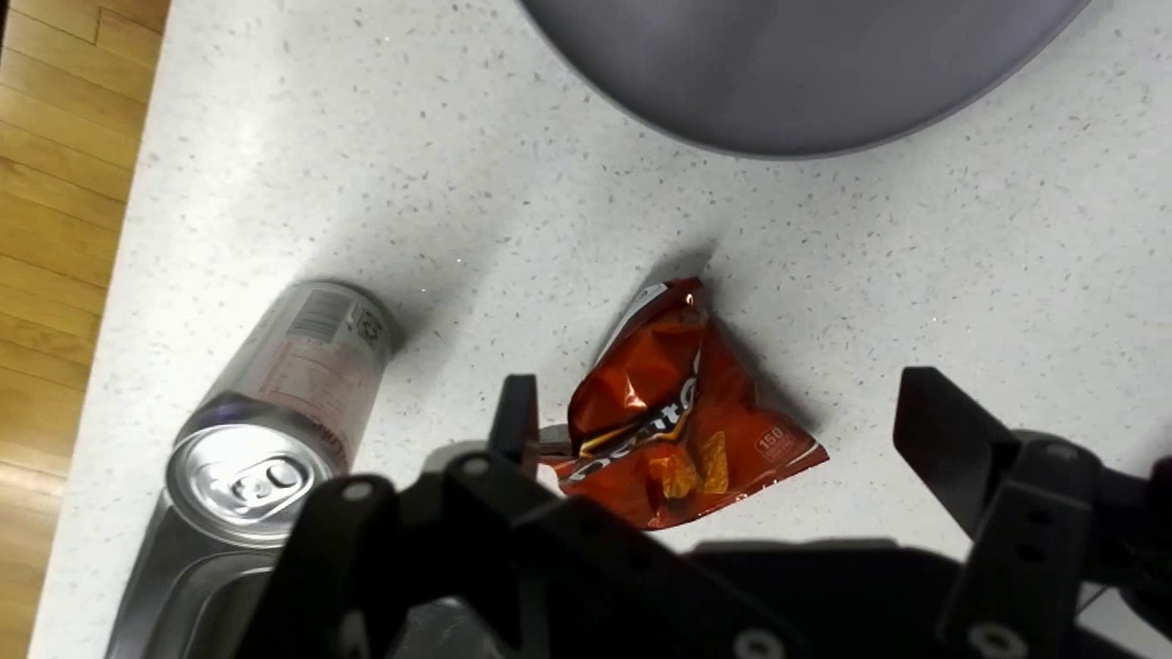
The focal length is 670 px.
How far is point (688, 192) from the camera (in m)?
0.298
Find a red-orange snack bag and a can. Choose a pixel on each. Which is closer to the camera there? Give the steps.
Red-orange snack bag: at (681, 445), depth ≈ 30.0 cm
Can: at (270, 436), depth ≈ 21.3 cm
Comparison: 21.3 < 30.0
Answer: can
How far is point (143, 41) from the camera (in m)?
1.016
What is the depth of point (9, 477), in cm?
137.3
